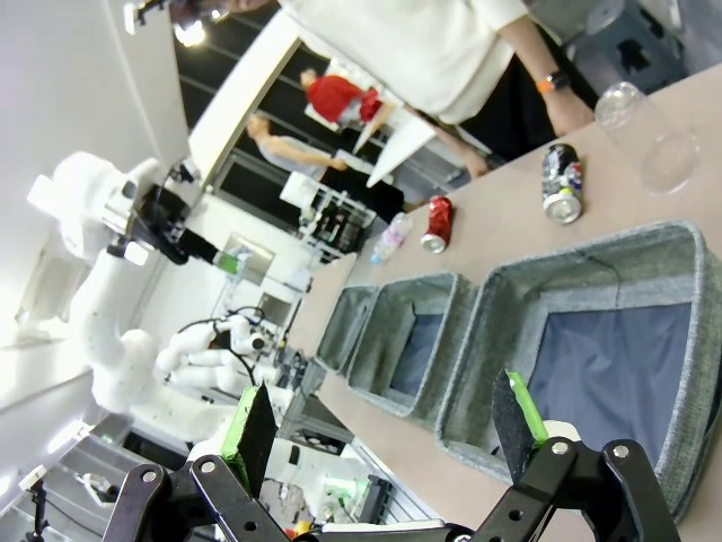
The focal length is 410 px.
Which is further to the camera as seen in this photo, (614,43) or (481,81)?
(614,43)

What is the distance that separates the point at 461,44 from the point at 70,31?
6.712 ft

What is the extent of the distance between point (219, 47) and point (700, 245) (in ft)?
19.82

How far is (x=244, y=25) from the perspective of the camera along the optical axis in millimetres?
4793

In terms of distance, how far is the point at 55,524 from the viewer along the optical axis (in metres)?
2.48

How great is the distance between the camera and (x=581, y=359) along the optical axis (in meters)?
0.38

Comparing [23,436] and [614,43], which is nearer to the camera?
[614,43]

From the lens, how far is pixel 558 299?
44.1cm

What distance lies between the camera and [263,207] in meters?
6.37

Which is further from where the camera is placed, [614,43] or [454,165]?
[454,165]

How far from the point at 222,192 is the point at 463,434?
6364 mm

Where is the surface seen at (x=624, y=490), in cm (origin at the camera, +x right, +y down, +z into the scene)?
(6.2, 4.9, 7.3)

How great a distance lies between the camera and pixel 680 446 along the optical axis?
7.64 inches

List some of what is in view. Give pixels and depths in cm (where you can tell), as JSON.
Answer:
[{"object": "dark can", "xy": [558, 182], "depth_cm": 49.6}, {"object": "clear bottle", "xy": [637, 129]}]

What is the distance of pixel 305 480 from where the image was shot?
3.191ft

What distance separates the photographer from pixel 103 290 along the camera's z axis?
601 millimetres

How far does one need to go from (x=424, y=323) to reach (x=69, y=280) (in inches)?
126.28

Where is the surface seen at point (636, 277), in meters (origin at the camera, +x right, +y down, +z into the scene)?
(0.271, -0.004, 0.340)
